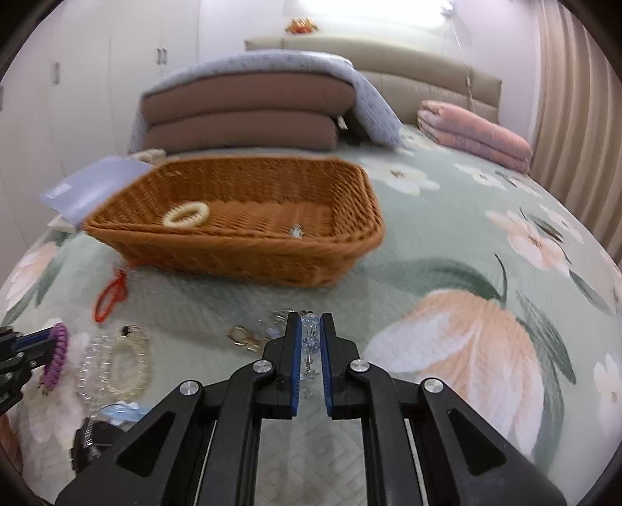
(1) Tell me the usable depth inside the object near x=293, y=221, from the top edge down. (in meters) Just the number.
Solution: 0.054
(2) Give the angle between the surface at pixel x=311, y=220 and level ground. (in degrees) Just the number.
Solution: 2
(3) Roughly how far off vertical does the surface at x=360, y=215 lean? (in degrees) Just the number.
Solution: 23
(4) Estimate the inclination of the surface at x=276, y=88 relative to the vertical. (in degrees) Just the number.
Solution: 13
